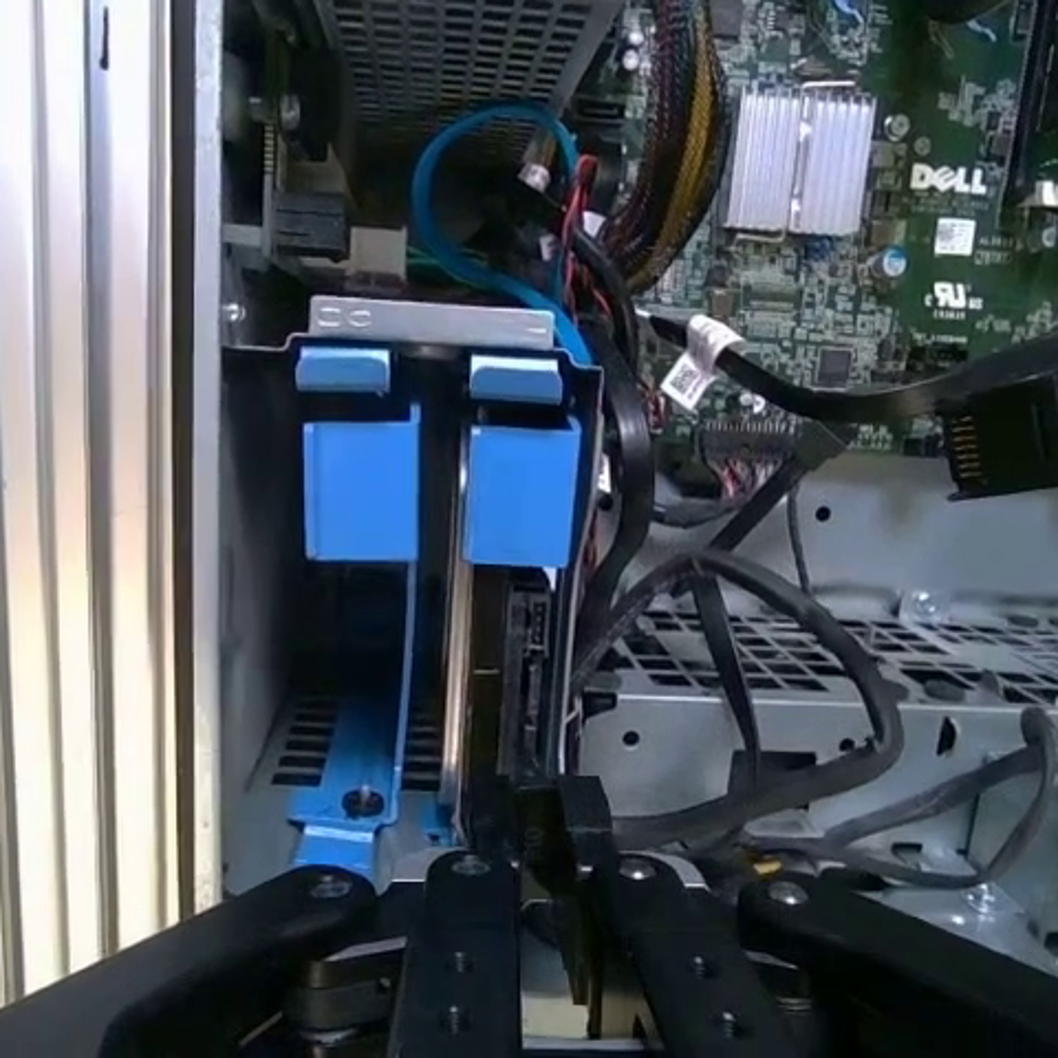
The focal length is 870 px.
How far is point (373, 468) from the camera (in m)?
0.16
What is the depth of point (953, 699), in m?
0.24
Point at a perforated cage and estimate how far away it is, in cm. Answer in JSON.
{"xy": [426, 60], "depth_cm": 17.2}
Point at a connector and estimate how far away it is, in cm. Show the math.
Position in the image: (1015, 435)
Edges: (1007, 386), (1021, 489)
Span in pixels = sqrt((1021 - 1007)^2 + (489 - 386)^2) = 104 px
Real span ≈ 1.3 cm
Depth = focal length * real span / span in pixels = 870 * 1.3 / 104 = 10.9 cm
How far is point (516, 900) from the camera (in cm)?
10.5
